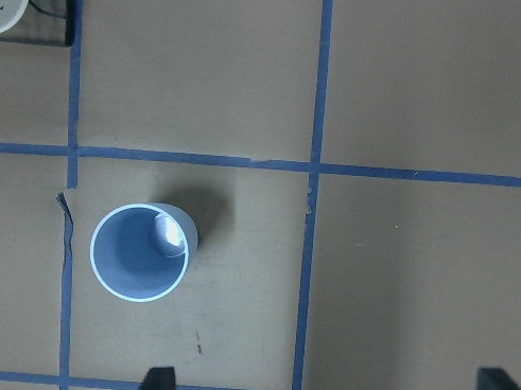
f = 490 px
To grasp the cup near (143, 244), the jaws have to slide left.
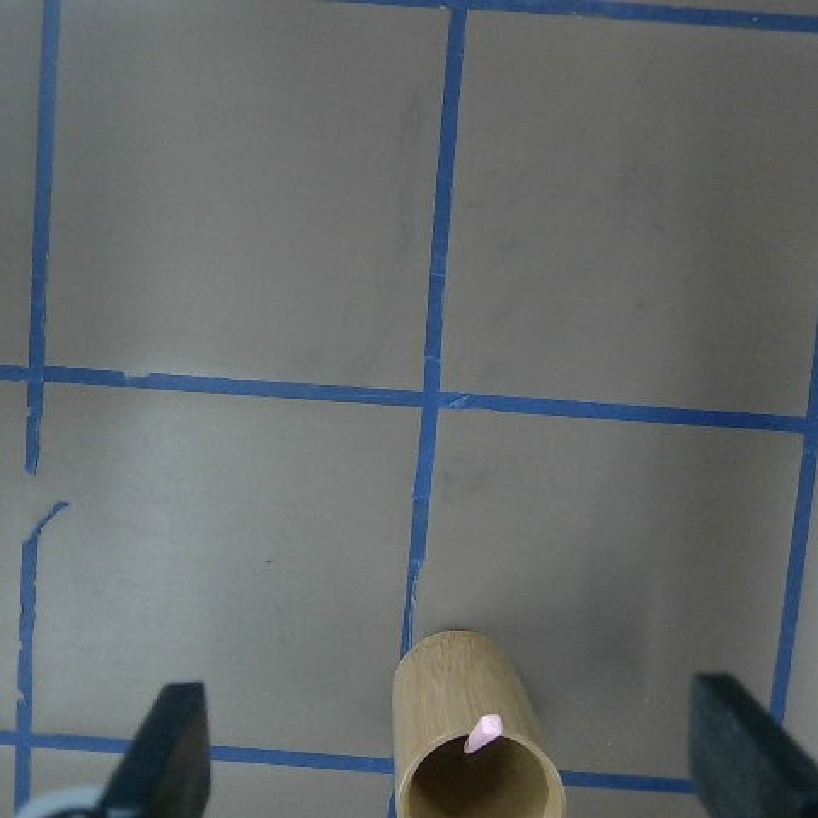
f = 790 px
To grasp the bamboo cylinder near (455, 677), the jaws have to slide right.
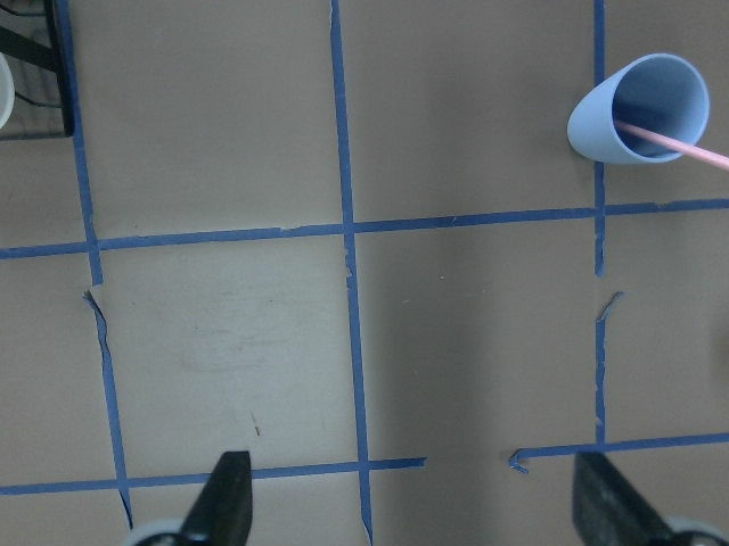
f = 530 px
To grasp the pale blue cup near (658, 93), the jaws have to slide right.
